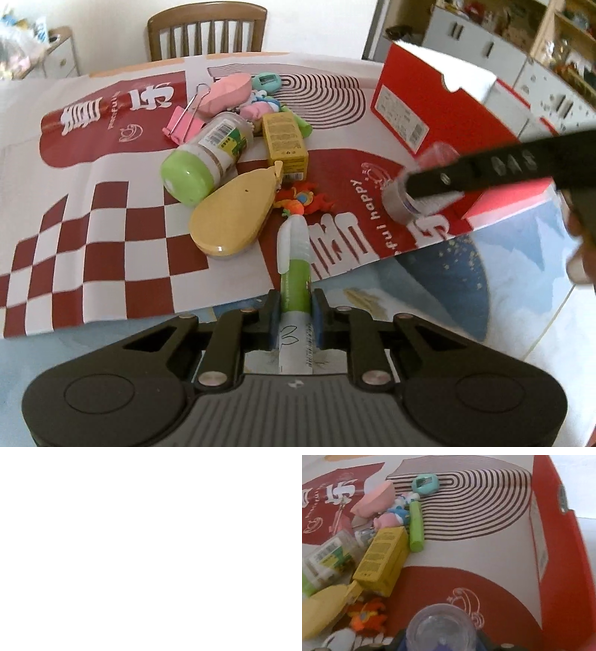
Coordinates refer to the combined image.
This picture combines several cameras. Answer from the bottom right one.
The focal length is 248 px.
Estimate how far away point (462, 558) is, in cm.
26.2
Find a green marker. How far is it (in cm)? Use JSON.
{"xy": [416, 530], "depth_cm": 27.3}
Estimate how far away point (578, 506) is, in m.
0.263
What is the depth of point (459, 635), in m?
0.131
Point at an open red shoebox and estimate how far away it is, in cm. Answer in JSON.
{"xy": [556, 556], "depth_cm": 17.0}
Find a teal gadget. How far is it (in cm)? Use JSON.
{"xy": [426, 483], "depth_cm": 32.9}
